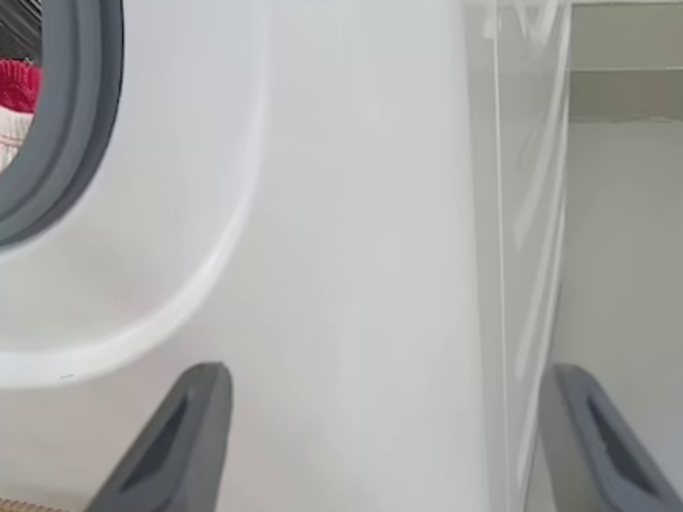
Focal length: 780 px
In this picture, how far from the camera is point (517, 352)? approx. 37.6 centimetres
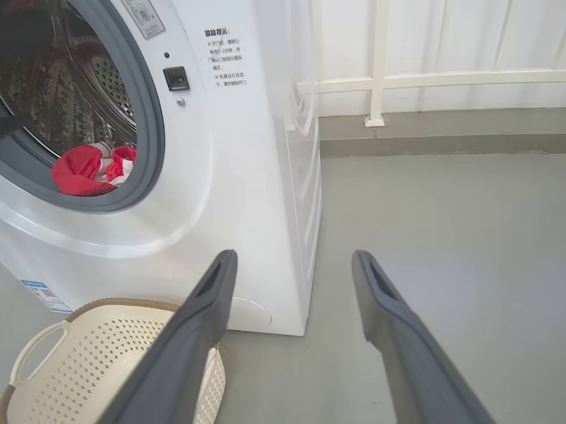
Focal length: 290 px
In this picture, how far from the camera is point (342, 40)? approx. 87.4 centimetres
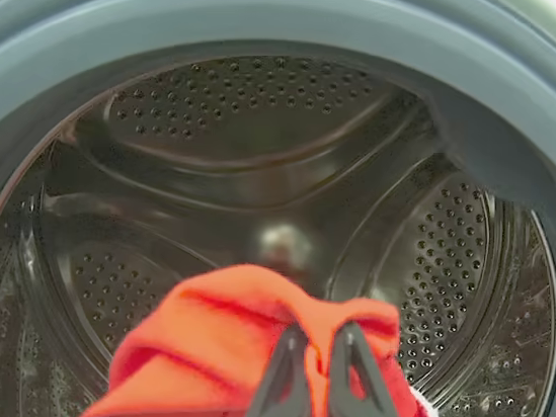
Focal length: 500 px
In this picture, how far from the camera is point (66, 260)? approx. 45.2 centimetres
